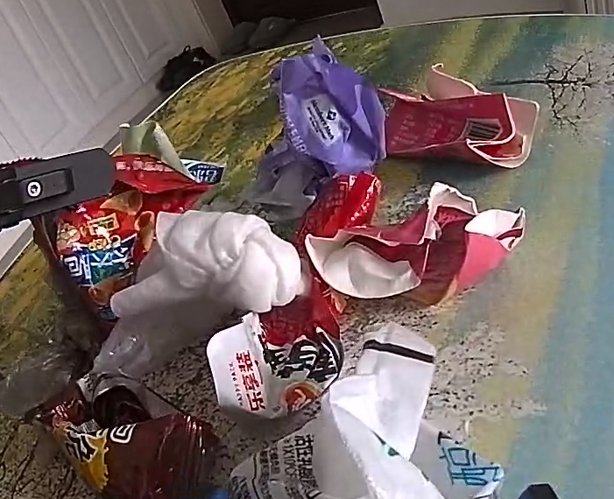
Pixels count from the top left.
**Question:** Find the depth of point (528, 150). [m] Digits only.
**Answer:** 0.223

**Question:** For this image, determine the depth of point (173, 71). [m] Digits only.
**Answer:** 2.330

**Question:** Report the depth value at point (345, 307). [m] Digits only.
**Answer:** 0.183

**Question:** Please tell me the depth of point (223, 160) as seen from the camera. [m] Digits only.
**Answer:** 0.343

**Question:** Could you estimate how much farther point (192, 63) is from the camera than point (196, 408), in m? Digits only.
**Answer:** 2.135

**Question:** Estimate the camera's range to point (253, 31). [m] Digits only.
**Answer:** 2.341

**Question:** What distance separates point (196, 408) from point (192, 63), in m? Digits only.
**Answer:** 2.373

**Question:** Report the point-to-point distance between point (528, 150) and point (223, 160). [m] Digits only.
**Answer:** 0.192

